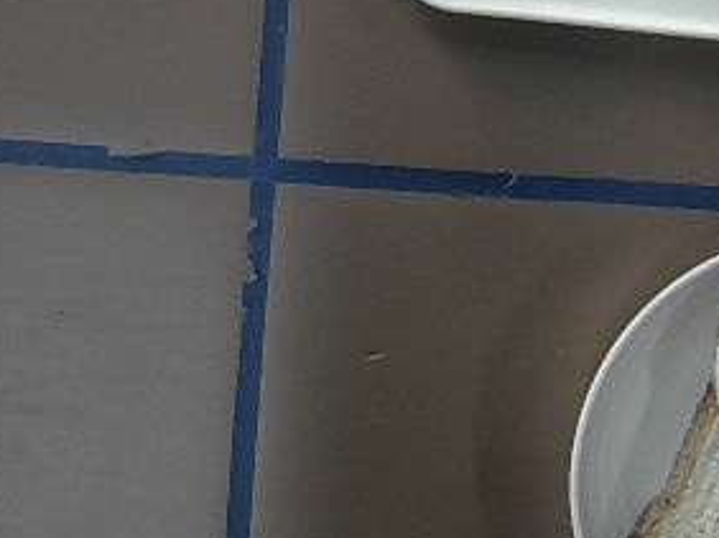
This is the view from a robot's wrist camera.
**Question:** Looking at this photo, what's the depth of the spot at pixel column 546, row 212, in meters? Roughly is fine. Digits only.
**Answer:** 0.49

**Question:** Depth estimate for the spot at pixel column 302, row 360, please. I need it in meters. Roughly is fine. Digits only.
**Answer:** 0.49

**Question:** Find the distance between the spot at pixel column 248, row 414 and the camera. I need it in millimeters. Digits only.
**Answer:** 490

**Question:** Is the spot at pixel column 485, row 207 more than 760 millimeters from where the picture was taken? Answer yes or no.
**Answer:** No.

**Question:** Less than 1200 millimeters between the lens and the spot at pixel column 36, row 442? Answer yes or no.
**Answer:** Yes.

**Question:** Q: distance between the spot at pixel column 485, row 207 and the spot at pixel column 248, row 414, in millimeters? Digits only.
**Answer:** 129

